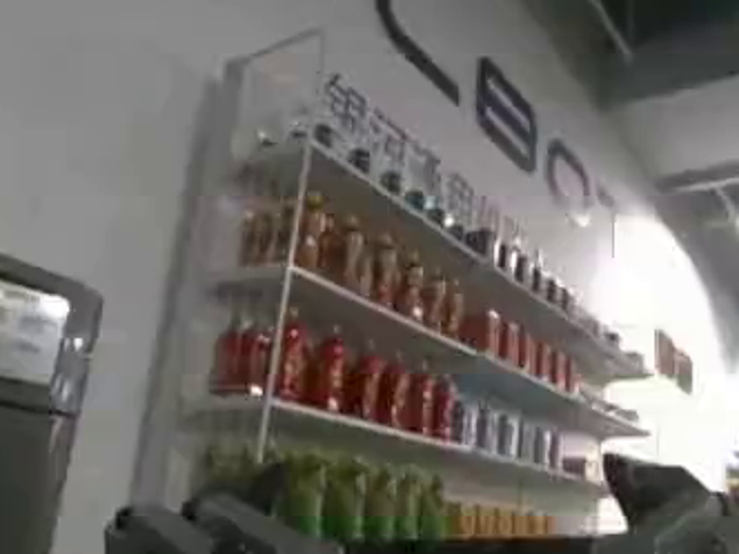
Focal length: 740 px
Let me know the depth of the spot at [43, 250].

The camera is 169.6 cm from the spot at [43, 250].

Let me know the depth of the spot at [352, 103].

The camera is 264.0 cm from the spot at [352, 103].

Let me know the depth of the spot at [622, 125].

The camera is 500.0 cm from the spot at [622, 125].

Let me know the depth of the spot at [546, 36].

The camera is 418.5 cm from the spot at [546, 36].

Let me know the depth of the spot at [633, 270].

The camera is 497.9 cm from the spot at [633, 270].

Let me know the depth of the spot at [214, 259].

The camera is 198.4 cm from the spot at [214, 259].

